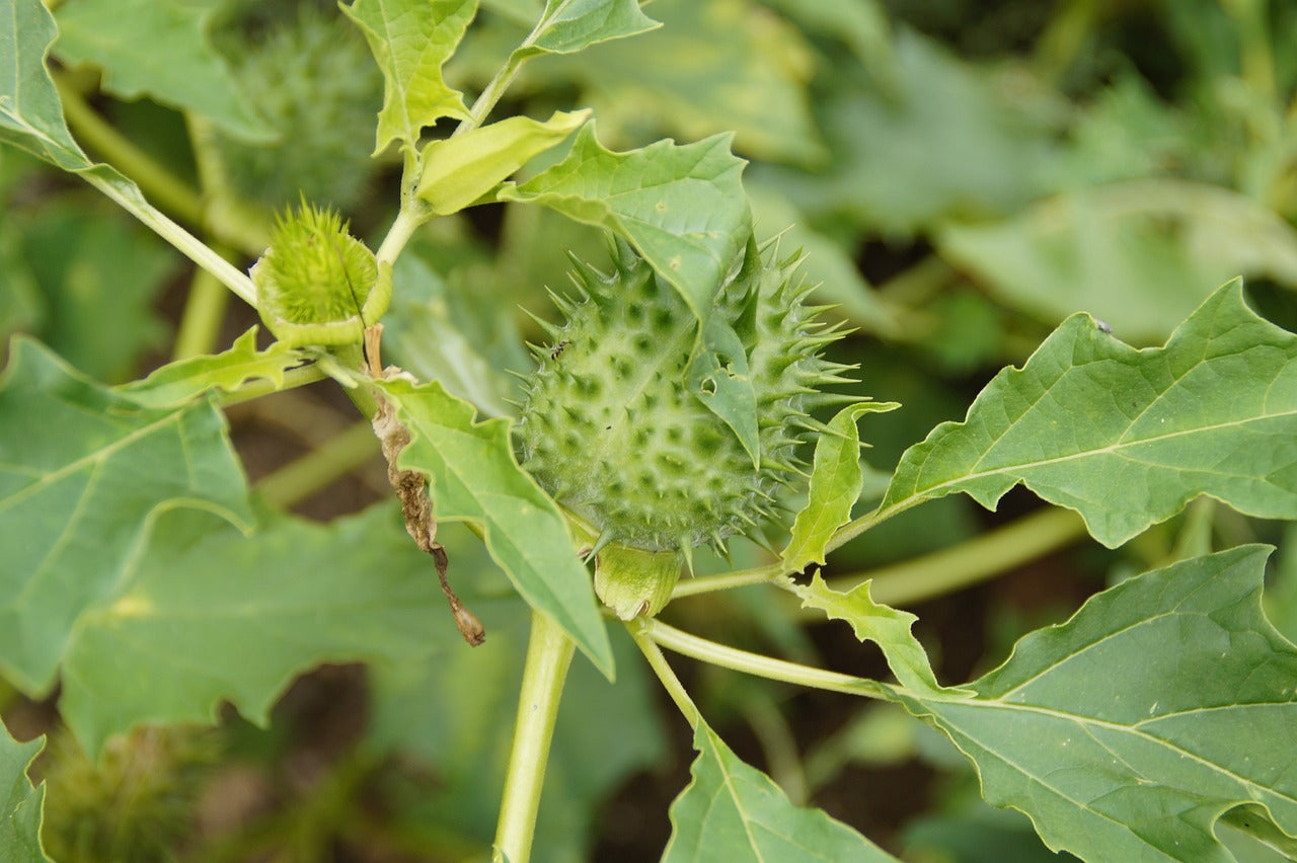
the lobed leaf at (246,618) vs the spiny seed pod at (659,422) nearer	spiny seed pod
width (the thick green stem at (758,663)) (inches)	0.1
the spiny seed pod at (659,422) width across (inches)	1.7
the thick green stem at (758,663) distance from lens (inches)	8.9
